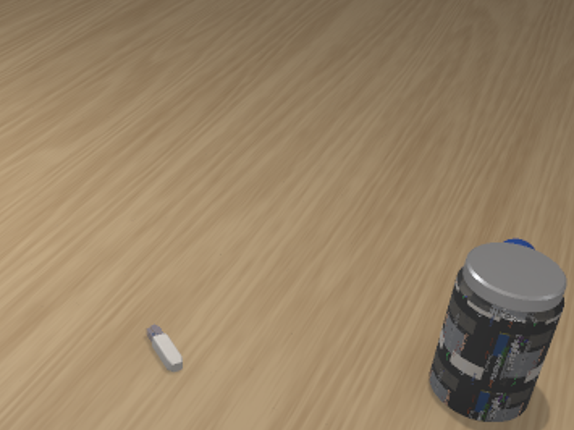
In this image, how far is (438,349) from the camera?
0.76 m

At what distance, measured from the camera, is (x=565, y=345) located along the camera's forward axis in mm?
859

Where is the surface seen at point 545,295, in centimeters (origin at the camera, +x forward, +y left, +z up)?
(69.4, -18.9, -5.9)

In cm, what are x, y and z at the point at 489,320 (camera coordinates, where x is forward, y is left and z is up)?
(70.3, -15.0, -8.0)

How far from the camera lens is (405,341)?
83.2 centimetres

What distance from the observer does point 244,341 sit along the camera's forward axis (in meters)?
0.80

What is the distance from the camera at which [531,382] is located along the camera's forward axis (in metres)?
0.74

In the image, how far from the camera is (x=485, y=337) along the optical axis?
2.329 feet

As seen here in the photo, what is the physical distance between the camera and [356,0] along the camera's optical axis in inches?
64.11

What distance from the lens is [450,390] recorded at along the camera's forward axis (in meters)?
0.75

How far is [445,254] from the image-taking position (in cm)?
96.3
